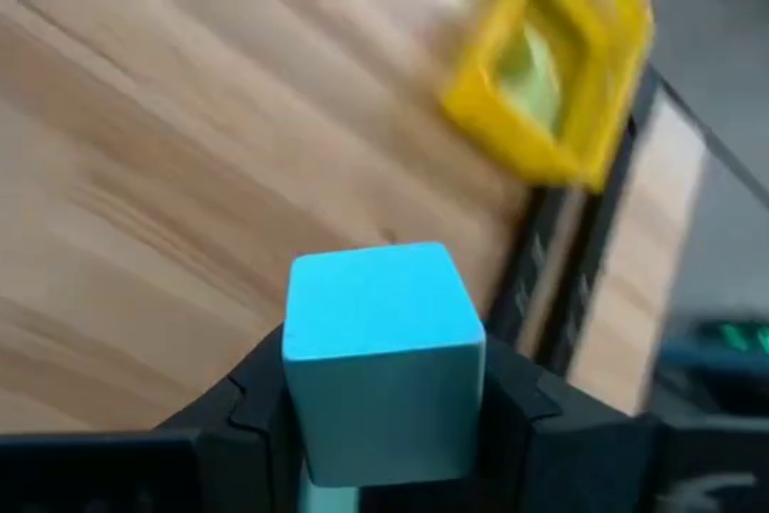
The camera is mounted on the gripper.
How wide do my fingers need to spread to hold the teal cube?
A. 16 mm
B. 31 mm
B
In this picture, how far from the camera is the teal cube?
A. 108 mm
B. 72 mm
B
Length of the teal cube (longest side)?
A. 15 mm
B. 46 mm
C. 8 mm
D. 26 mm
B
